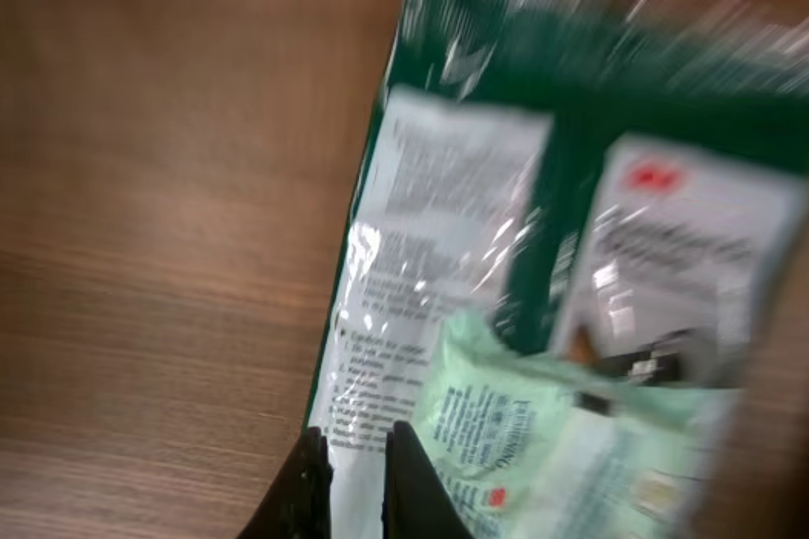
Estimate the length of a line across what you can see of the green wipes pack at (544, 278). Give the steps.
Actual span ≈ 13.8 cm
Edges: (346, 236), (756, 323)
Span in pixels = sqrt((756 - 346)^2 + (323 - 236)^2) = 419 px
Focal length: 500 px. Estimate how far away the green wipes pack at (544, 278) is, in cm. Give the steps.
Depth = focal length * actual span / span in pixels = 500 * 13.8 / 419 = 16.5 cm
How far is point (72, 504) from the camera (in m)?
0.19
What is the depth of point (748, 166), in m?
0.15
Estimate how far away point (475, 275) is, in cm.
15.9
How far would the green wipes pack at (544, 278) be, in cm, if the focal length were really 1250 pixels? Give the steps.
Depth = focal length * actual span / span in pixels = 1250 * 13.8 / 419 = 41.2 cm
